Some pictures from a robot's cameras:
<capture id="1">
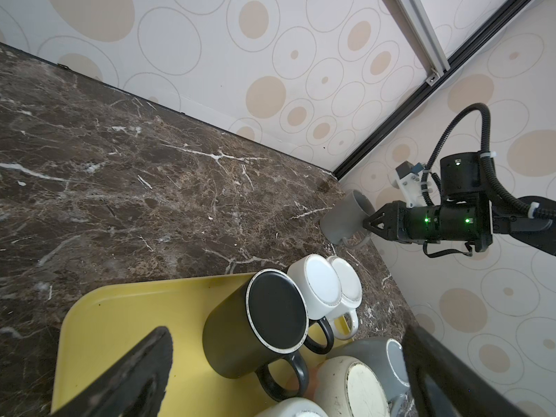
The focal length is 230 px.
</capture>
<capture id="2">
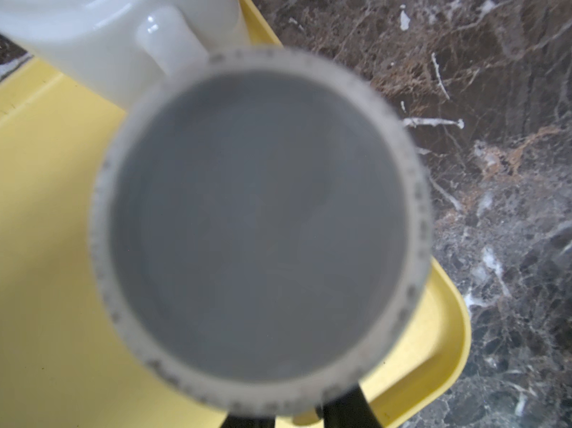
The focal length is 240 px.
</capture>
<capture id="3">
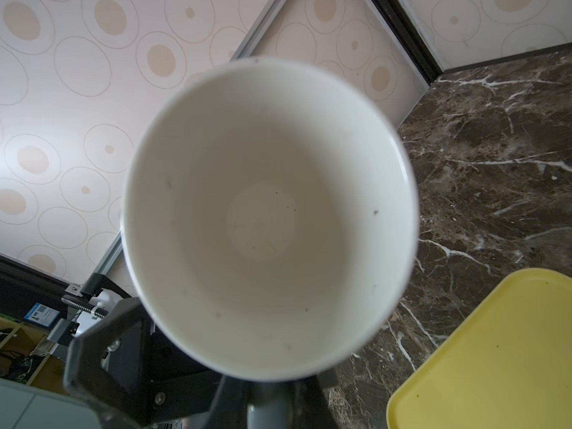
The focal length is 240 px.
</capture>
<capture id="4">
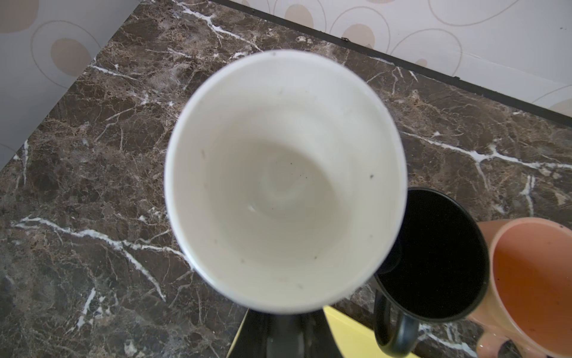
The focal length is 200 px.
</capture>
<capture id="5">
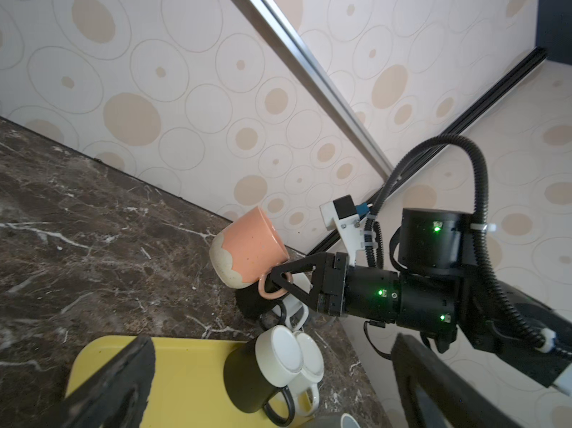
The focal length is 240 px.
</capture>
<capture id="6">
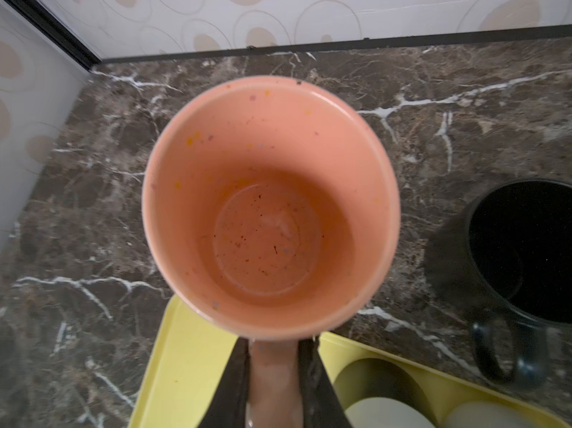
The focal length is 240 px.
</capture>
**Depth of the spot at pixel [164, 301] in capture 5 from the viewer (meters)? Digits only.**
0.380

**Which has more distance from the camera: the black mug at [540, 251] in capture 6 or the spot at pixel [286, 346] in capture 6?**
black mug at [540, 251] in capture 6

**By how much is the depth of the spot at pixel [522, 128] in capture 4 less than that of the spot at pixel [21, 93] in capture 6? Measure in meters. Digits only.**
0.167

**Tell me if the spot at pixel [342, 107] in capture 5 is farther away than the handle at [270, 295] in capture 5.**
yes

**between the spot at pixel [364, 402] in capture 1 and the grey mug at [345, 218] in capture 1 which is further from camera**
grey mug at [345, 218] in capture 1

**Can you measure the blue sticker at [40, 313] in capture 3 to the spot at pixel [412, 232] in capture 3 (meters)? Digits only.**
0.952

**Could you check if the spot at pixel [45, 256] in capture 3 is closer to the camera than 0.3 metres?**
no

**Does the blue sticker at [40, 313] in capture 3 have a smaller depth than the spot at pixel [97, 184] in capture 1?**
no

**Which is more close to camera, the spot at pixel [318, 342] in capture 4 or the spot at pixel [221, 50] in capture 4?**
spot at pixel [318, 342] in capture 4

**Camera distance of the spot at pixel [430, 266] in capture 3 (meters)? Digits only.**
0.411

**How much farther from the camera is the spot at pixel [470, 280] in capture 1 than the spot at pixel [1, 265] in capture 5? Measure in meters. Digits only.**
0.335

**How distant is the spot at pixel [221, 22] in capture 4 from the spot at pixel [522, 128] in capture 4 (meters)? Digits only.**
0.490

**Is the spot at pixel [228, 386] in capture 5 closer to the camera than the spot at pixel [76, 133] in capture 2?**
no

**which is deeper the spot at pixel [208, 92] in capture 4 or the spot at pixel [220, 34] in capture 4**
spot at pixel [220, 34] in capture 4

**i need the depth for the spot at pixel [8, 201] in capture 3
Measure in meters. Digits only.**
0.502

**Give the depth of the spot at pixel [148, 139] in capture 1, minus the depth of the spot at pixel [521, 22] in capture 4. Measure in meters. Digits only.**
0.150

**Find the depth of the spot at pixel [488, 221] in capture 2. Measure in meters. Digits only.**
0.129

